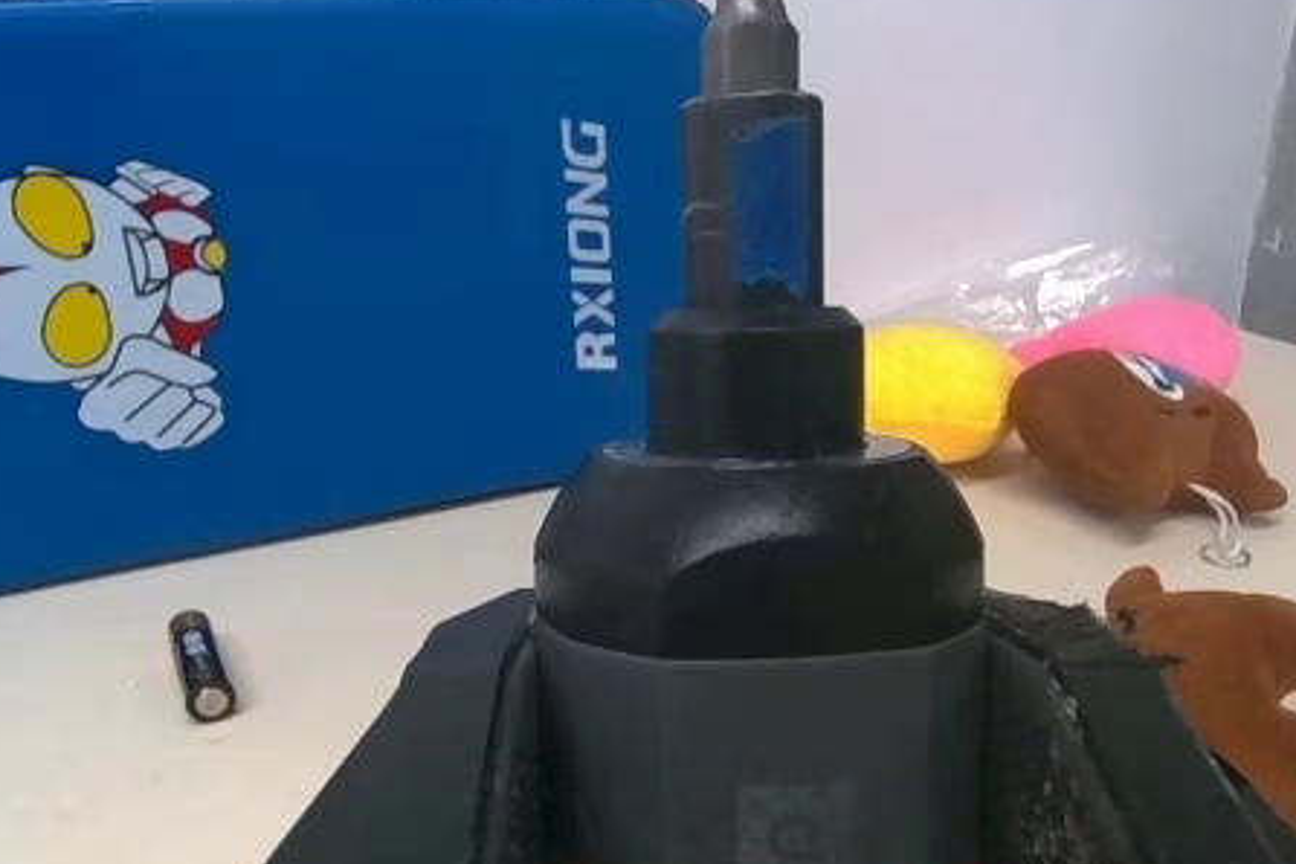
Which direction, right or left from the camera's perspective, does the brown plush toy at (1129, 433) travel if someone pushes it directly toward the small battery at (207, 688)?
left
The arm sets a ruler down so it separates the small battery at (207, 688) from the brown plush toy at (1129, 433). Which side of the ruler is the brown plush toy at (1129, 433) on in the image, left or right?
right
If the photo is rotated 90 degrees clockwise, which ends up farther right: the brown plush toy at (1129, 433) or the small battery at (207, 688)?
the brown plush toy
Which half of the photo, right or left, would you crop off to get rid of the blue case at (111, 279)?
left
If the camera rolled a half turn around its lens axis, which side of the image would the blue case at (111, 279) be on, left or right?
right
